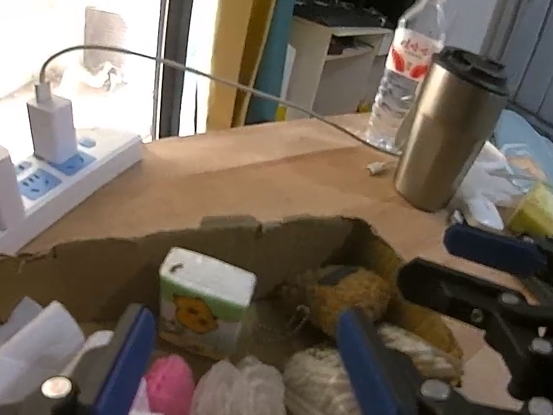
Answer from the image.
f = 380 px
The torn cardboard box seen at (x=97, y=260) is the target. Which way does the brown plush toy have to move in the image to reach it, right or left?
left
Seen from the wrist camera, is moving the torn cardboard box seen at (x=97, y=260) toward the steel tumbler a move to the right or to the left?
right
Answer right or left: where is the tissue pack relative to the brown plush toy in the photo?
left
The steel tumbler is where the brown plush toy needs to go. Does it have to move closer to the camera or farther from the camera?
farther
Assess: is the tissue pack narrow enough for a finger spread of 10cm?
Yep
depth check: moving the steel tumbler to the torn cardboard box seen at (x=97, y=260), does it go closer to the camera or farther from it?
closer
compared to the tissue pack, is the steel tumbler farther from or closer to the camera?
farther
